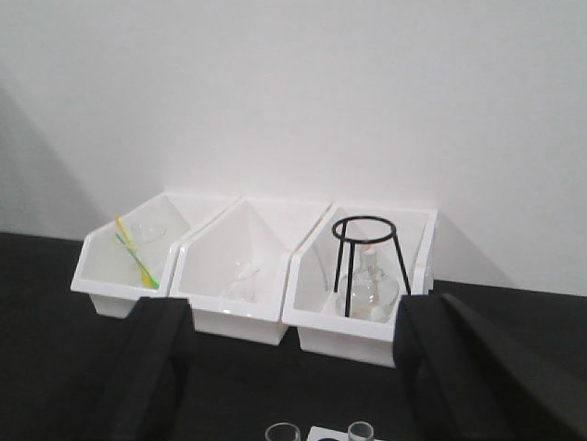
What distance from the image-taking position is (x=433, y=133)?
628 mm

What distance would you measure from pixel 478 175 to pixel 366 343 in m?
0.282

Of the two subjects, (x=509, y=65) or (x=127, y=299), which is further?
(x=127, y=299)

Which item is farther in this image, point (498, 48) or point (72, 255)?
point (72, 255)

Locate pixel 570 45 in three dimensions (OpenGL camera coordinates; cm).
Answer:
(32.5, 20.6, -53.7)

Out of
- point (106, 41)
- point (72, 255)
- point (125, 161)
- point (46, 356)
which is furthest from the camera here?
point (72, 255)

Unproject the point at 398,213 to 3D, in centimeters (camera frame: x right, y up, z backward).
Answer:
(15.6, 1.1, -68.4)

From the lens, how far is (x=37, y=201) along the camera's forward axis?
3.100 feet

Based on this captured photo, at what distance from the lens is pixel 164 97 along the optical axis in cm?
74.9

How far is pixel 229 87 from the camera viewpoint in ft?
2.307

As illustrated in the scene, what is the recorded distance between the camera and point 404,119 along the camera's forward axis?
63.4 cm

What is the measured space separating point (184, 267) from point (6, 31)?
0.576m

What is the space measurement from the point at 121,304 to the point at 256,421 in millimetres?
276

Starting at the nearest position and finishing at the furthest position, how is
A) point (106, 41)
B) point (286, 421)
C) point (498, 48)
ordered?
point (286, 421), point (498, 48), point (106, 41)

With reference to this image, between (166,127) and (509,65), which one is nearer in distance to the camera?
(509,65)

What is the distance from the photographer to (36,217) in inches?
38.00

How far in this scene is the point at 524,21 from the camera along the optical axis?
543 millimetres

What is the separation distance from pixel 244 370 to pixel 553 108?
19.48 inches

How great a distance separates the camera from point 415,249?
68.0 cm

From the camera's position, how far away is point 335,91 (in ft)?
2.132

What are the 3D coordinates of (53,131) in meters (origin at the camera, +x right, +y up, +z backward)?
(-0.449, 0.167, -0.859)

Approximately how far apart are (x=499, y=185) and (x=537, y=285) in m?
0.159

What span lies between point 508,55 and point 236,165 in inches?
16.63
